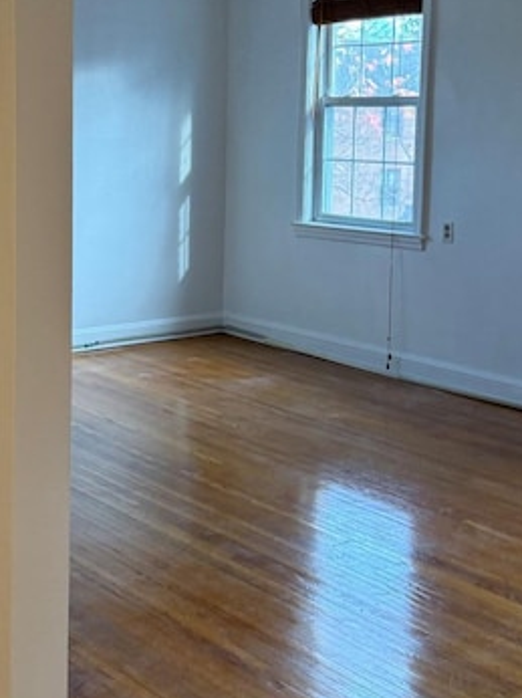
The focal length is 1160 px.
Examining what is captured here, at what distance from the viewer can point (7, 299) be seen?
2269 millimetres

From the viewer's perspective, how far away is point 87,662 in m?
3.26

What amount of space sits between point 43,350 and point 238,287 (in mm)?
5551

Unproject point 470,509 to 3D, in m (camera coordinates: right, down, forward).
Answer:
(0.81, 0.61, 4.57)

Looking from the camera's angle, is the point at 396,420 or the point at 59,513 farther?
the point at 396,420

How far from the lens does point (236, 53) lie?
7527 mm

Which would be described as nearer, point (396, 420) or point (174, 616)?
point (174, 616)

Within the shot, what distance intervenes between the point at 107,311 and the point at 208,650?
4.21 meters

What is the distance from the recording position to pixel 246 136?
7.57 meters

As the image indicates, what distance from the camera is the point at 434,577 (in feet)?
12.8

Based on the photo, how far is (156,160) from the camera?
24.2ft

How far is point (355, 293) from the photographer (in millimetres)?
6918

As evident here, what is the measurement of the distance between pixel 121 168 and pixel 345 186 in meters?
1.41

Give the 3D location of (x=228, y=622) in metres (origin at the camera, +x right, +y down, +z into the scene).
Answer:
(-0.10, 0.80, 3.52)

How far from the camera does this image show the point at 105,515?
4.38 metres

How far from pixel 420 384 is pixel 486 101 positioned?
63.2 inches

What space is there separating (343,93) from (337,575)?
3769 millimetres

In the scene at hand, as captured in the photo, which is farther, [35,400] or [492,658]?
[492,658]

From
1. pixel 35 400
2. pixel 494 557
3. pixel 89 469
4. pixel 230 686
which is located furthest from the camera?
pixel 89 469

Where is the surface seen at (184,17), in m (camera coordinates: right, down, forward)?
(-0.49, -2.14, 7.31)

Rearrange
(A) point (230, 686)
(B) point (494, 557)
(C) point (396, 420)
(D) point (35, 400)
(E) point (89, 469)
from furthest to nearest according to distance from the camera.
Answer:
(C) point (396, 420), (E) point (89, 469), (B) point (494, 557), (A) point (230, 686), (D) point (35, 400)

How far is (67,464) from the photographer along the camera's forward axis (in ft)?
7.94

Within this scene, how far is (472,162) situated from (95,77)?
2.39m
